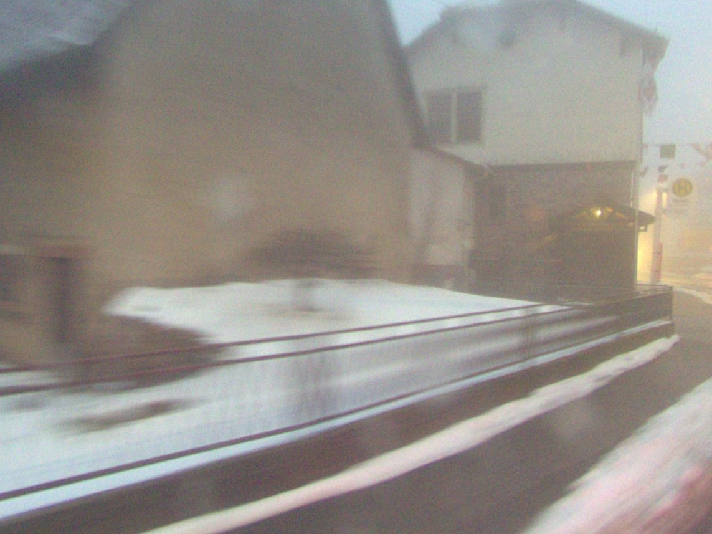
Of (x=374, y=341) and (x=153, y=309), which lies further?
(x=153, y=309)

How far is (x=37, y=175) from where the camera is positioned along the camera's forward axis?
847cm

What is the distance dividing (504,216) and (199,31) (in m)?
24.6

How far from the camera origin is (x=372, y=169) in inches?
523

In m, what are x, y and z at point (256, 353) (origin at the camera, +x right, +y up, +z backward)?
(-1.09, -0.92, -6.70)

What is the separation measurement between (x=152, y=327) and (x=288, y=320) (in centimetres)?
178

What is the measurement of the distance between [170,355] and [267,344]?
3.82 feet

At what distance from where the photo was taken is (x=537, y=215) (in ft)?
78.7

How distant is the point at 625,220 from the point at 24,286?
19889 mm

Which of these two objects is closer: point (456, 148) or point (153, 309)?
point (153, 309)

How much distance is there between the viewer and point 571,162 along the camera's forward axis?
923 inches

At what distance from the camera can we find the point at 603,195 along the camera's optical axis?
20297mm

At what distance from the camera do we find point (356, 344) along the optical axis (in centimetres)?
667

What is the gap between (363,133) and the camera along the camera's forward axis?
42.2ft

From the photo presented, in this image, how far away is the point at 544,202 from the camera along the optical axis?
2389cm

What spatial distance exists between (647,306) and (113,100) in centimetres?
1048

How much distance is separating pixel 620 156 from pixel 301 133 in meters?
15.5

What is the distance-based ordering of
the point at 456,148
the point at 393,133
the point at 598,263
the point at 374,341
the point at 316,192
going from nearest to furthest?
the point at 374,341 < the point at 316,192 < the point at 393,133 < the point at 598,263 < the point at 456,148

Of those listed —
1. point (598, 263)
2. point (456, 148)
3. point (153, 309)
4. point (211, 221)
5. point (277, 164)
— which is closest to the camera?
point (153, 309)

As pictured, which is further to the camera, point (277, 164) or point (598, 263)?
point (598, 263)

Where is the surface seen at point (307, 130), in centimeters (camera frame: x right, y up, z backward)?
(-89, 238, -1118)

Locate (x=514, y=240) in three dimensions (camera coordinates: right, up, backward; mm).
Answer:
(5779, 946, -24231)

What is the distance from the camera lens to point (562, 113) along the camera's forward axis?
23.4 metres
